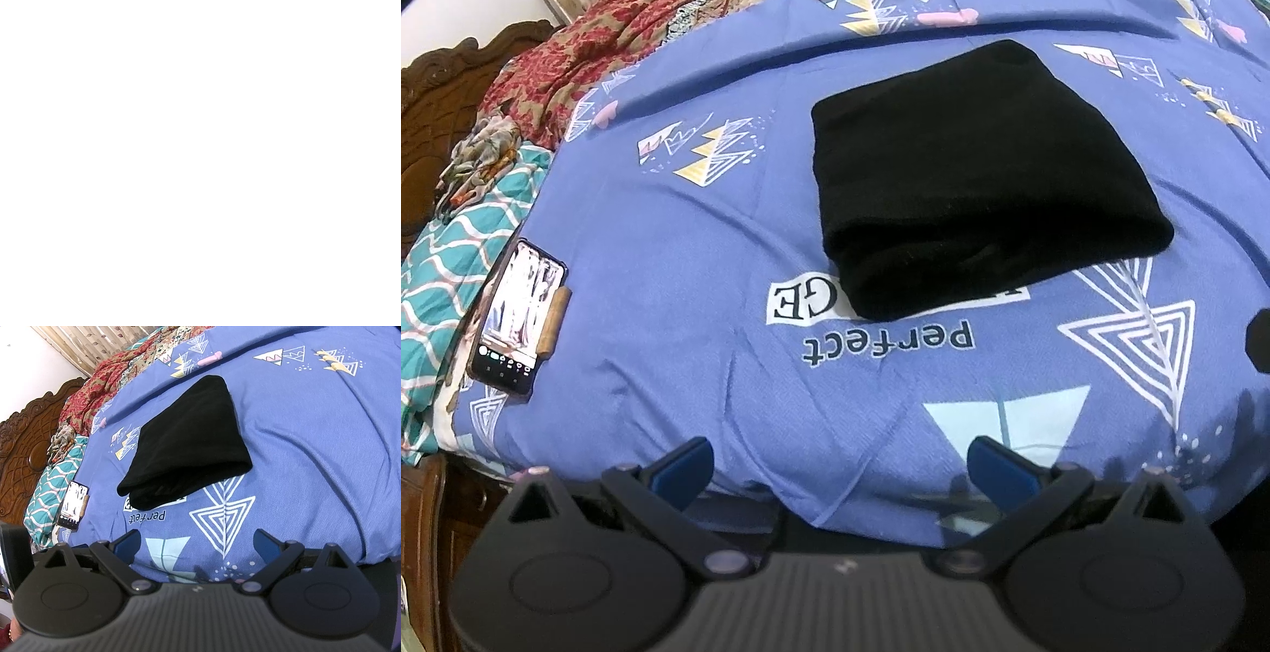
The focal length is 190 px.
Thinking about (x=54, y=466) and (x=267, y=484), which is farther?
(x=54, y=466)

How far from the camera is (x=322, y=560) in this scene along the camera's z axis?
2.74 inches

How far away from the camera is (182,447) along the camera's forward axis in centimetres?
24.7

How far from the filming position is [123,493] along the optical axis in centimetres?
28.4

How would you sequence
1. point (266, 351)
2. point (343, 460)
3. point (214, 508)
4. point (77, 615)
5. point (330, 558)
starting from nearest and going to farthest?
point (77, 615) → point (330, 558) → point (343, 460) → point (214, 508) → point (266, 351)

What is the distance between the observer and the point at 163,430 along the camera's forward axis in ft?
0.97

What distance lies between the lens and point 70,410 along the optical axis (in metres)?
0.69

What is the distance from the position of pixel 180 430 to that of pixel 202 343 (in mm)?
371

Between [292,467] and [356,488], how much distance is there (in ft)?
0.27

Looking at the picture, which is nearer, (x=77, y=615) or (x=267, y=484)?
(x=77, y=615)

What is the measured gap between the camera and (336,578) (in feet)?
0.17

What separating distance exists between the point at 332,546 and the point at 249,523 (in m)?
0.12

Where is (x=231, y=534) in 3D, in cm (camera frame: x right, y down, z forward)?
(3.2, 4.6, 20.3)

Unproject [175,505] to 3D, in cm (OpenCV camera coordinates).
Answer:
(-3.9, 1.8, 26.8)

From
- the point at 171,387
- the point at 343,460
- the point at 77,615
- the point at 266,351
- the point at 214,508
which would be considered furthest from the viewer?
the point at 171,387

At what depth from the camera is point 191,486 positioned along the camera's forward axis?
0.26 meters

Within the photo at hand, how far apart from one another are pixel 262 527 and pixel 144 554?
17.5 centimetres

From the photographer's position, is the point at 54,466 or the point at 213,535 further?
the point at 54,466

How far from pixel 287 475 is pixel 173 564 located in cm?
17.7

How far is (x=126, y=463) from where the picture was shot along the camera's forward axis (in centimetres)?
40.9

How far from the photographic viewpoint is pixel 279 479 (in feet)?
0.67

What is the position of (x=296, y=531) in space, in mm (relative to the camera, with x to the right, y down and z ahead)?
(88, 37, 159)

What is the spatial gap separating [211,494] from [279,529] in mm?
101
